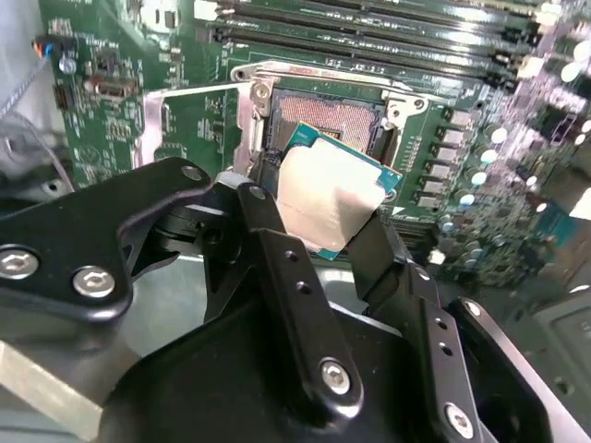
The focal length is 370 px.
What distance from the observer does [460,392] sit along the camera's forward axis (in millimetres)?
76

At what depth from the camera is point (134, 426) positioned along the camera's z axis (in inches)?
1.97

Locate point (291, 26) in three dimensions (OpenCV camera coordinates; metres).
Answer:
(-0.001, -0.090, 0.169)

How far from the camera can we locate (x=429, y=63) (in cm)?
17.8

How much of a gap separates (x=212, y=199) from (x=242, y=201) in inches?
0.40

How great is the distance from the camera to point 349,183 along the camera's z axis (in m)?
0.145

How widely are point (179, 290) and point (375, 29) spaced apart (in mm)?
178

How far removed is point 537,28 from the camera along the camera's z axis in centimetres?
16.0

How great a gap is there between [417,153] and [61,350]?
192mm

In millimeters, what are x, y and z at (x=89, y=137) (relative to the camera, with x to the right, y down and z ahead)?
(-117, -46, 207)

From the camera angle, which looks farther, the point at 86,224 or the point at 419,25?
the point at 419,25

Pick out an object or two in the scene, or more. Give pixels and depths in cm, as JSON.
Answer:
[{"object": "cpu", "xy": [331, 197], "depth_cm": 15.0}]

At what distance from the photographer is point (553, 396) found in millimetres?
92

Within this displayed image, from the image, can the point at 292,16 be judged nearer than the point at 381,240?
No

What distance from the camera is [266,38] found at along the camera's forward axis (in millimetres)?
173

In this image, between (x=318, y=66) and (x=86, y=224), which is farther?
(x=318, y=66)

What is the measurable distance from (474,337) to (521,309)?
5.95 inches

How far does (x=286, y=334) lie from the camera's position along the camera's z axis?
6.8cm
